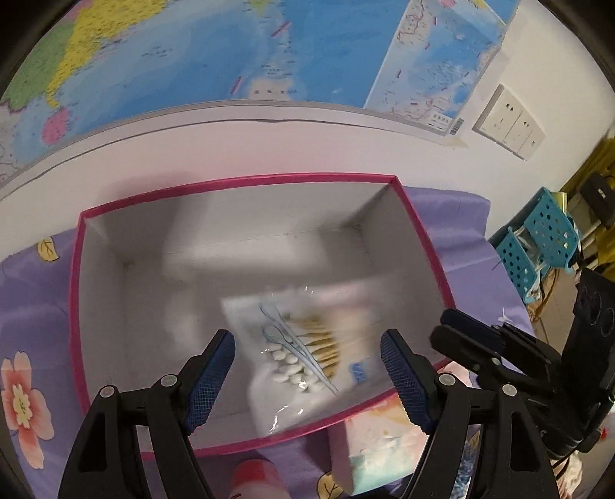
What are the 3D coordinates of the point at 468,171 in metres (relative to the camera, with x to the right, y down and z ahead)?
(0.266, -0.162, 0.303)

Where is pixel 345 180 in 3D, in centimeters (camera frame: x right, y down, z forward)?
(3.2, -7.7, 19.5)

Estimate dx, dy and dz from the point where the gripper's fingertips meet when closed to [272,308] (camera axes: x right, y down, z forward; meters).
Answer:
(-0.034, 0.003, 0.090)

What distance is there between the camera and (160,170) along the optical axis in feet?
0.557

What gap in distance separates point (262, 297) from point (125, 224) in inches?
5.71

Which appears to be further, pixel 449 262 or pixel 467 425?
pixel 449 262

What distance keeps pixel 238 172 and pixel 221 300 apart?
0.410 feet

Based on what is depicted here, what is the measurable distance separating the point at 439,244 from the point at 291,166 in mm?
269

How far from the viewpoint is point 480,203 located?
37.1cm

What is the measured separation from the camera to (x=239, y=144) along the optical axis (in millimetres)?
181

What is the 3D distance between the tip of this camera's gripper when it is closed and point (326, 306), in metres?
0.105

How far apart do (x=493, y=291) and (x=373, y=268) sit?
0.873ft

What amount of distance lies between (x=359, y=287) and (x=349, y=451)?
0.167 metres

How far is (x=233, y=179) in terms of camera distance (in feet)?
0.518

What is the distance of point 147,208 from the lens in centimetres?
14.6

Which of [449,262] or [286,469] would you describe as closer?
[286,469]

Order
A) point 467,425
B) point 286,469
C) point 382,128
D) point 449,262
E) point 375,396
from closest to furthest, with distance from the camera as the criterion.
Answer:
point 467,425, point 375,396, point 286,469, point 382,128, point 449,262

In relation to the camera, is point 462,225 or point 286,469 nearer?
point 286,469

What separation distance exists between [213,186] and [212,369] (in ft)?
0.418

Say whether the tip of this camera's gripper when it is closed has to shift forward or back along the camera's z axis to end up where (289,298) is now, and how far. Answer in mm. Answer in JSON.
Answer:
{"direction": "forward", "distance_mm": 100}

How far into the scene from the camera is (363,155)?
0.235 meters

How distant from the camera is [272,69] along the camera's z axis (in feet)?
0.413

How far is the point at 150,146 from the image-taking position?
145mm

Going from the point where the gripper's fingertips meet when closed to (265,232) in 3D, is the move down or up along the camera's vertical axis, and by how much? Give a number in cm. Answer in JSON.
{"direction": "up", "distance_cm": 7.2}

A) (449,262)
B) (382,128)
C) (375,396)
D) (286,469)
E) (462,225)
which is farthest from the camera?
(462,225)

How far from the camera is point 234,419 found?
16.5cm

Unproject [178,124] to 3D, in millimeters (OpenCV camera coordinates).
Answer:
(-103, -113, 140)
